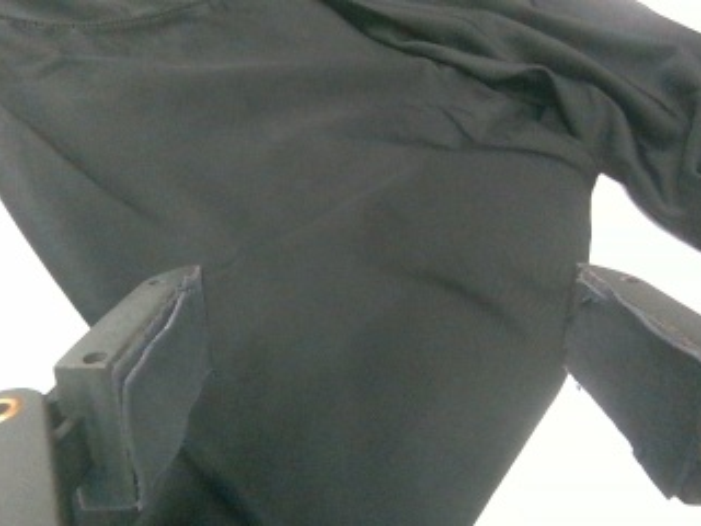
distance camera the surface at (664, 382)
0.070 m
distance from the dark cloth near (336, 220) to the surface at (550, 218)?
0.083 m
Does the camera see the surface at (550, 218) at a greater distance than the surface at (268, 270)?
Yes
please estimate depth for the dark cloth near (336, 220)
0.167 m
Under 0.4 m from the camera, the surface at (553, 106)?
Yes
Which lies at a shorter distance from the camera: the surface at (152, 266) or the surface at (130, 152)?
The surface at (152, 266)
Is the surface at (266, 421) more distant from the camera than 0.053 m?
Yes
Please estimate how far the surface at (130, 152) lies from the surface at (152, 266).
0.051 m
